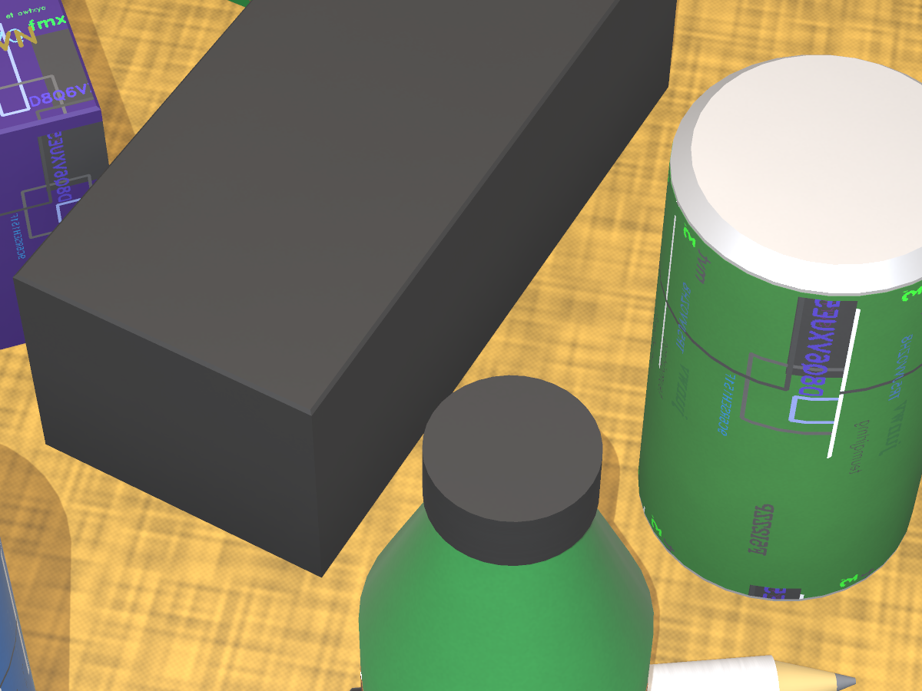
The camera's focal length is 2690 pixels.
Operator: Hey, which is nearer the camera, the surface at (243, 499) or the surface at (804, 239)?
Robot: It looks like the surface at (804, 239) is nearer.
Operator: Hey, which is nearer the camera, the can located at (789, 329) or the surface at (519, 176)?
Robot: It looks like the can located at (789, 329) is nearer.
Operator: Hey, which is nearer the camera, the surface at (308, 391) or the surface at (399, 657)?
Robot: It looks like the surface at (399, 657) is nearer.
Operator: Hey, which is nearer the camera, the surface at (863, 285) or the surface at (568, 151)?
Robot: It looks like the surface at (863, 285) is nearer.
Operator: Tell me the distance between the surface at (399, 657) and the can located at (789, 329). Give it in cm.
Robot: Roughly 12.3 centimeters.
